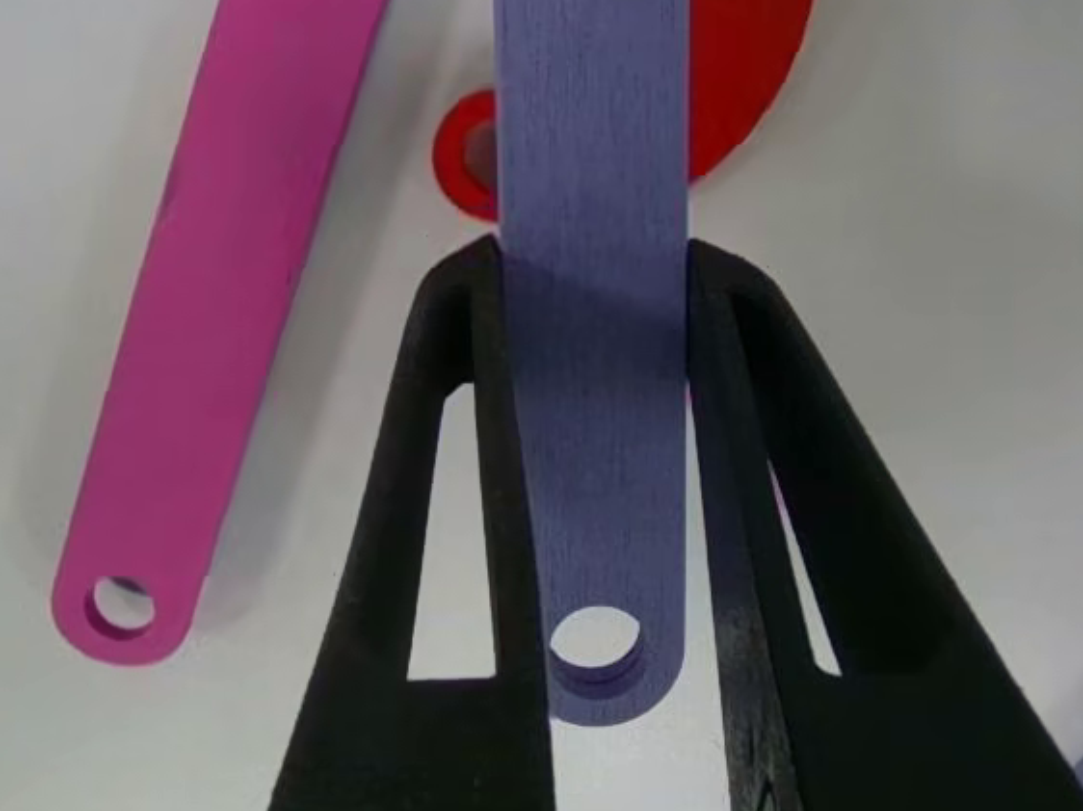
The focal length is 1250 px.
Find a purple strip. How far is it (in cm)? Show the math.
Position in the image: (594, 131)
Edges: (501, 275), (686, 275)
Size in pixels = 686 - 501 = 185 px
Physical size ≈ 1.8 cm
Depth = focal length * physical size / size in pixels = 1250 * 1.8 / 185 = 12.2 cm
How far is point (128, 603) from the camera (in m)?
0.182
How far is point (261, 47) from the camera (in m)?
0.158
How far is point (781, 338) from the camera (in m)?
0.111
